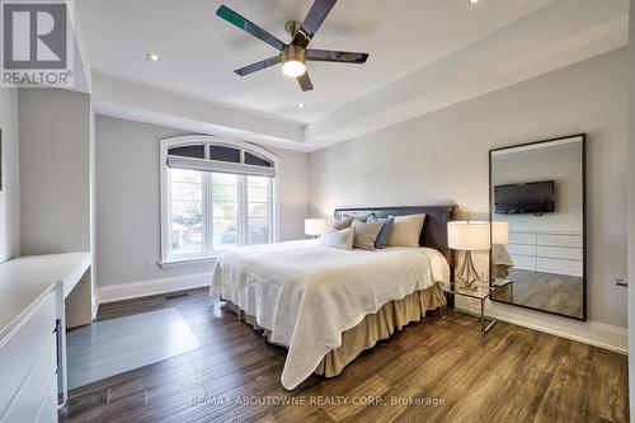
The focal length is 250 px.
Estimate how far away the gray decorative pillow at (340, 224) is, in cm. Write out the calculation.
Endpoints: (328, 225), (352, 222)
Actual size ≈ 34.2 cm
Apparent size = sqrt((352 - 328)^2 + (225 - 222)^2) = 24 px
Depth = focal length * actual size / apparent size = 250 * 34.2 / 24 = 356.2 cm
